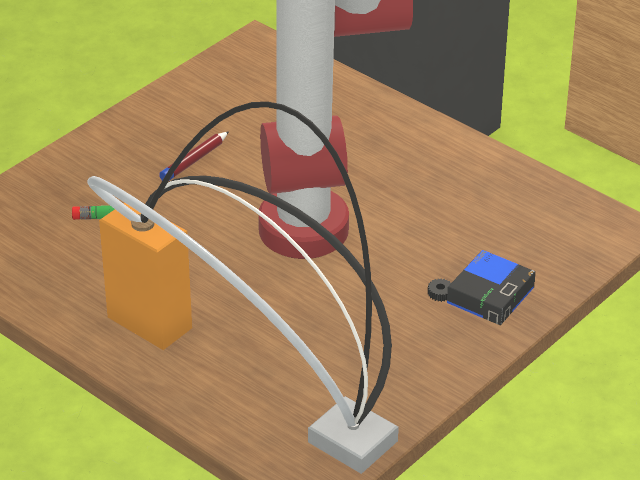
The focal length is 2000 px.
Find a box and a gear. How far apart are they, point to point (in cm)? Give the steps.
Box: at (491, 287), depth ≈ 240.7 cm
Gear: at (438, 289), depth ≈ 242.9 cm
Offset in the image plane ≈ 6.3 cm
Depth offset = 242.9 - 240.7 = 2.2 cm
Straight-line distance = √(offset in the image plane² + depth offset²) = √(6.3² + 2.2²) = 6.7 cm
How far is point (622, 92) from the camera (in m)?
4.121
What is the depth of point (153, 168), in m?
2.632
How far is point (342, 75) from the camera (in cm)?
279.8
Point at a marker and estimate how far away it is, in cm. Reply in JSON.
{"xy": [196, 154], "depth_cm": 263.3}
